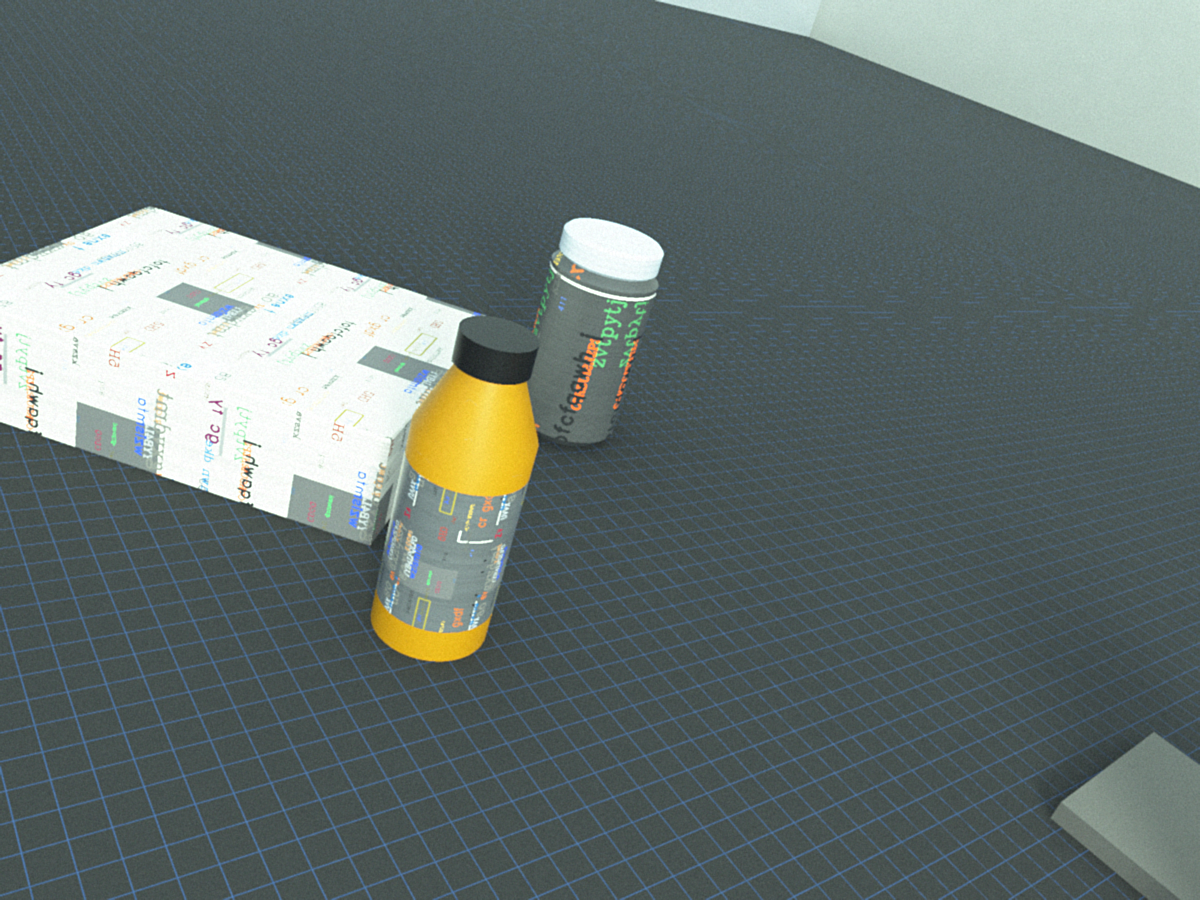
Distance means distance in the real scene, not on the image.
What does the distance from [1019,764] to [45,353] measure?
46.8 centimetres

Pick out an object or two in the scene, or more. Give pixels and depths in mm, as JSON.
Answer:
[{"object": "bottle", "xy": [459, 495], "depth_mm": 381}, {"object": "jar", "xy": [590, 328], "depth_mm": 567}]

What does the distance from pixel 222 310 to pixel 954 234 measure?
3.924 ft

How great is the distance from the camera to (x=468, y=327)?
37.5 cm

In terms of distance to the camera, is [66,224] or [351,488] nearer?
[351,488]

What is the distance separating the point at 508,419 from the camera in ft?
1.239

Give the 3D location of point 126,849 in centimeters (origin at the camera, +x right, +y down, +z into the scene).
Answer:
(-14.2, 12.0, 31.2)

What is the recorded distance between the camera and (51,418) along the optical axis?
0.473m

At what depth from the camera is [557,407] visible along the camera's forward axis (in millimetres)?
591

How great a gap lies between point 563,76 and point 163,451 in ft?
4.641

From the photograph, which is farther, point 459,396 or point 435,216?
point 435,216

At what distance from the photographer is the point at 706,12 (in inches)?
149.60

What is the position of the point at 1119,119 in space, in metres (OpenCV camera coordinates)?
(1.606, -1.022, 3.217)

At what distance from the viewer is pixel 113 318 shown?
0.475 m

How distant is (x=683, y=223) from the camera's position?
3.666 ft

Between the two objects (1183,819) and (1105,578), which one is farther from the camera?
(1105,578)

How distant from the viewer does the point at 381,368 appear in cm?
50.4

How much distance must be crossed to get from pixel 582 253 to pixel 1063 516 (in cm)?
39.3
